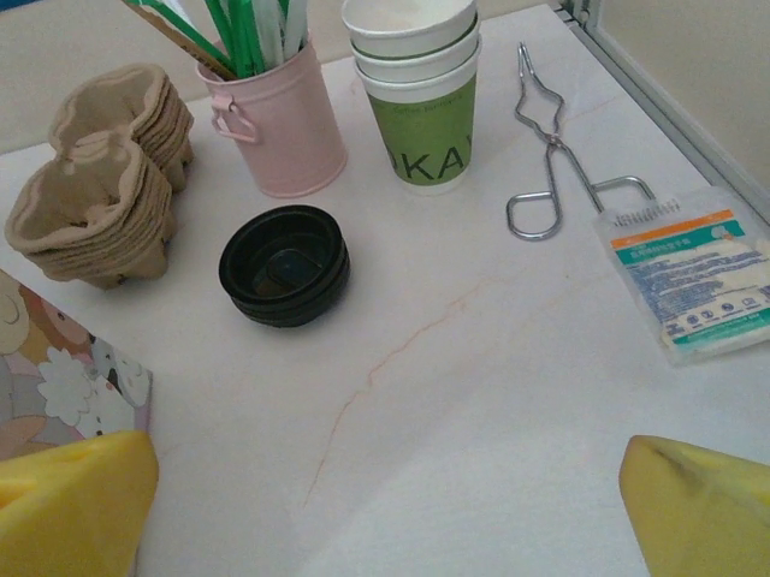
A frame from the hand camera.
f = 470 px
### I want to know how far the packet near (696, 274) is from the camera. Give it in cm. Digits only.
29.6

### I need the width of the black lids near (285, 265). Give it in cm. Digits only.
8.6

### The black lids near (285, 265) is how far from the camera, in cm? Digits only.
34.3

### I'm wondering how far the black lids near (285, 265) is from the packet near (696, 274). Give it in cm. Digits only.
27.3

